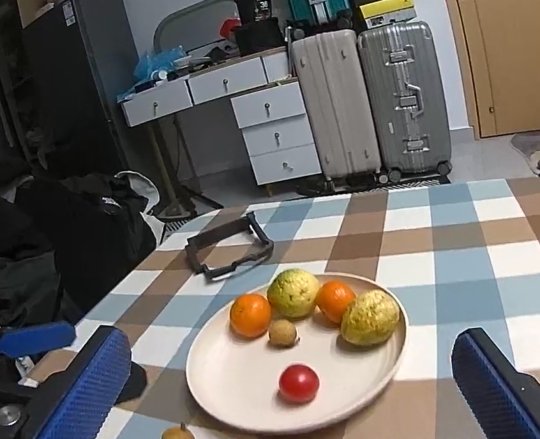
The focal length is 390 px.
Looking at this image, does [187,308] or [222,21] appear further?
[222,21]

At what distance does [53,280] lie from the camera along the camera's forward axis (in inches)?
29.62

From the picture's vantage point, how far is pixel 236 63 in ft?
6.239

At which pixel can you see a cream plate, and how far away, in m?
(229, 396), 0.327 m

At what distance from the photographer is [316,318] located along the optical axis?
15.67 inches

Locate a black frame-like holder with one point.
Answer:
[229,252]

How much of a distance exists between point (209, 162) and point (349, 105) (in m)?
1.165

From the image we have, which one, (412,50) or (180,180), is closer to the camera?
(412,50)

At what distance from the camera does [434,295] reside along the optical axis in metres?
0.380

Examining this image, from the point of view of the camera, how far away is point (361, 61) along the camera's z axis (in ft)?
5.750

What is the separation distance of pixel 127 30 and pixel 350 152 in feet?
5.648

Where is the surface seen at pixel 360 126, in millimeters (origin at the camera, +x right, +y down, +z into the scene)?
(444, -460, 1875)

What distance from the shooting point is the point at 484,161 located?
6.137 ft

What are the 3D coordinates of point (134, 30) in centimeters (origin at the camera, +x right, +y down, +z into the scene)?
(-95.5, -130.3, 239.0)

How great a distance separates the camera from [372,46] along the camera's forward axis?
1.678 m

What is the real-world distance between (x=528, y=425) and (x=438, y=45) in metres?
2.391

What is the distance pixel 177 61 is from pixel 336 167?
3.762 ft

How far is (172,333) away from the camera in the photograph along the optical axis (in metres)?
0.452

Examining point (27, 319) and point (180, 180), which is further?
point (180, 180)

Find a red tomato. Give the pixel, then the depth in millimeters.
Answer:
(297,383), 292 millimeters
